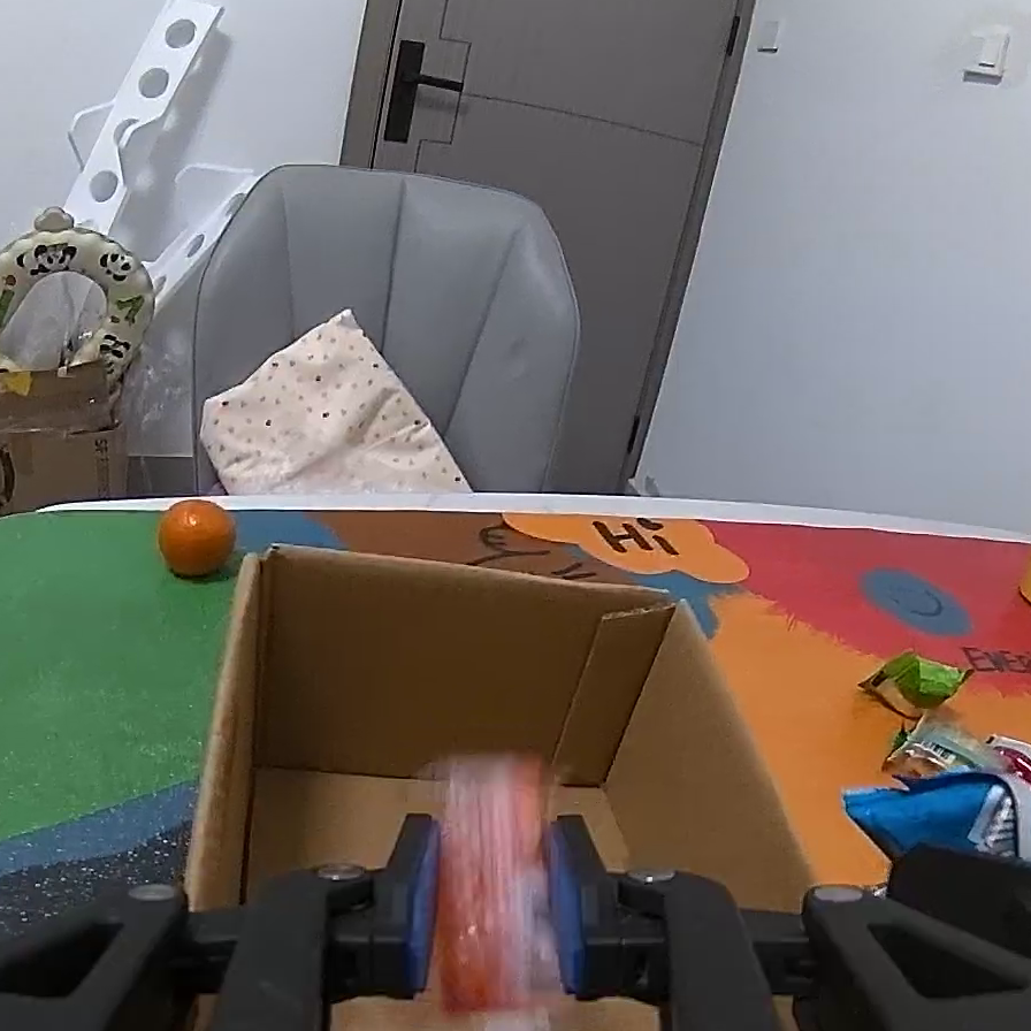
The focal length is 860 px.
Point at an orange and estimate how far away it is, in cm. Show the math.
Pixel: (198, 540)
Edges: (196, 498), (196, 580)
Span in the image = 580 - 498 = 82 px
Physical span ≈ 4.4 cm
Distance = focal length * physical span / span in the image = 860 * 4.4 / 82 = 46.1 cm
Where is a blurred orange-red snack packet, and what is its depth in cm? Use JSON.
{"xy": [495, 888], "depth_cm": 13.6}
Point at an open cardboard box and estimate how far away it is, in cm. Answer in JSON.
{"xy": [276, 739], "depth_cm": 32.3}
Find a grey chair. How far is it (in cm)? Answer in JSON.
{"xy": [391, 325], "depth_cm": 105.0}
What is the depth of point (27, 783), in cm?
30.5
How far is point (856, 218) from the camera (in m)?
1.391
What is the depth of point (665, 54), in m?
1.656
